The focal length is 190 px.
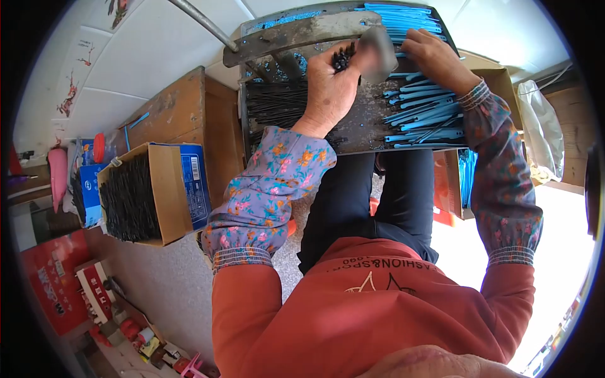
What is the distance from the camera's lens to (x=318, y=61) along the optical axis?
17.9 cm

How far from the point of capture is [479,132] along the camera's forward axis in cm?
17.6

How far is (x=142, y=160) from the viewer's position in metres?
0.275

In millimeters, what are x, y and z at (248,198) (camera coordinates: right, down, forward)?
(-70, 10, 233)

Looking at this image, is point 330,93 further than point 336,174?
No

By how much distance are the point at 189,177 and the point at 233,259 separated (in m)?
0.238

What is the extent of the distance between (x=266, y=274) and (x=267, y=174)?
12.4cm

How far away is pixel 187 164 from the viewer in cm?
35.1

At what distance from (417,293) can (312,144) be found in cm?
22.1

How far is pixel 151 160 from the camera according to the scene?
0.808 ft

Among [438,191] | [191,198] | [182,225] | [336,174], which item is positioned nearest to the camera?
[182,225]

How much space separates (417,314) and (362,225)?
27.9 cm

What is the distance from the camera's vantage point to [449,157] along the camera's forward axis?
1.357ft

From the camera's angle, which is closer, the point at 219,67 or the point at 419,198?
the point at 419,198

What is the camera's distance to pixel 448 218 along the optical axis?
1.999 feet

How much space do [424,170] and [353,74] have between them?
0.290 m

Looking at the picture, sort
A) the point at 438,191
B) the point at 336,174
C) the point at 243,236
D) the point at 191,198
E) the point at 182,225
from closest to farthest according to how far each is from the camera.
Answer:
the point at 243,236 → the point at 182,225 → the point at 191,198 → the point at 336,174 → the point at 438,191

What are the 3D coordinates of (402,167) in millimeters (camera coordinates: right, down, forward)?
(211, -51, 381)

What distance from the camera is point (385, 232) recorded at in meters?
0.391

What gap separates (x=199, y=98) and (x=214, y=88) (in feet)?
0.413

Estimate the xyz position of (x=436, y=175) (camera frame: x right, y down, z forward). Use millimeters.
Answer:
(425, -48, 516)

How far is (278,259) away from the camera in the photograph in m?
1.086

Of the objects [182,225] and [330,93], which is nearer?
[330,93]
